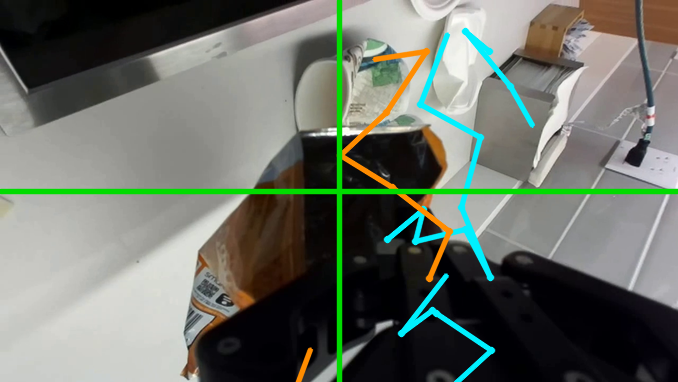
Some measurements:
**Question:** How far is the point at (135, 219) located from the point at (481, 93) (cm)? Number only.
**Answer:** 55.5

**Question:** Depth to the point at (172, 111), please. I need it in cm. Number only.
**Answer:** 25.3

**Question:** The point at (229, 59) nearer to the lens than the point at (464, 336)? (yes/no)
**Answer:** no

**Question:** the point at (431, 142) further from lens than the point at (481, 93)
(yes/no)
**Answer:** no

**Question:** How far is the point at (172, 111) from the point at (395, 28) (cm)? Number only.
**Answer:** 24.6

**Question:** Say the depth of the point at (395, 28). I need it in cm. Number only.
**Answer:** 39.6

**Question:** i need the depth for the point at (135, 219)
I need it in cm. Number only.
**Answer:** 26.4

